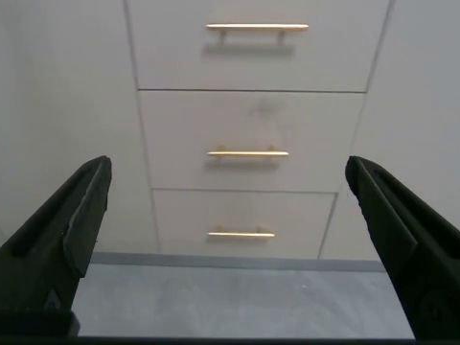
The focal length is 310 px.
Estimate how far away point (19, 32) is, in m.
0.496
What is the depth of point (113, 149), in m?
0.620
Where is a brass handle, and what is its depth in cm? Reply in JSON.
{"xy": [222, 152], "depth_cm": 59.8}
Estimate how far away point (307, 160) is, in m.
0.604
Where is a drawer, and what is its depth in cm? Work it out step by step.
Location: (316, 58)
Endpoints: (134, 45), (377, 45)
Size in pixels = 377 - 134 = 243 px
Real size ≈ 37.8 cm
Depth = focal length · real size / size in pixels = 310 · 37.8 / 243 = 48.2 cm
